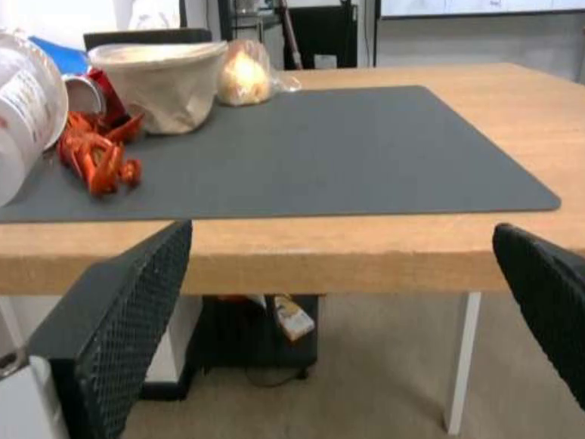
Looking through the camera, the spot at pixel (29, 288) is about 0.7 feet away.
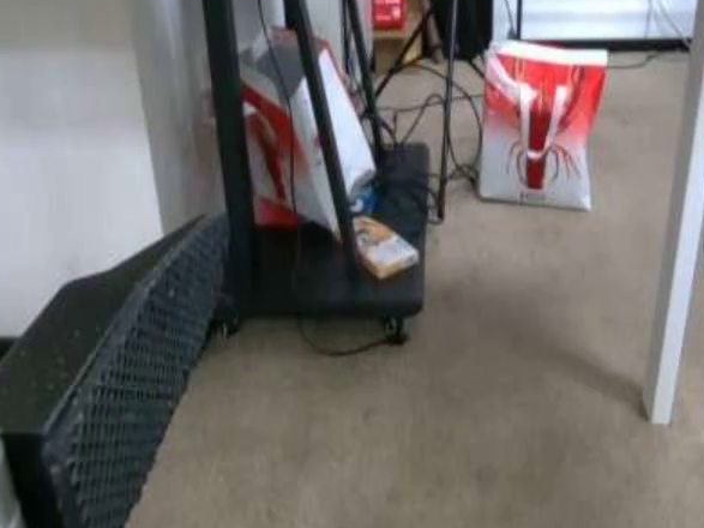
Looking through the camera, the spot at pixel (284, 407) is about 3.3 feet away.
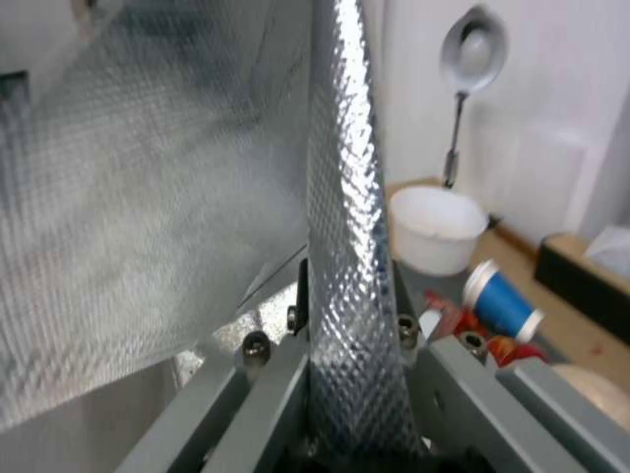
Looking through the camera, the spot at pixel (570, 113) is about 2.4 feet away.
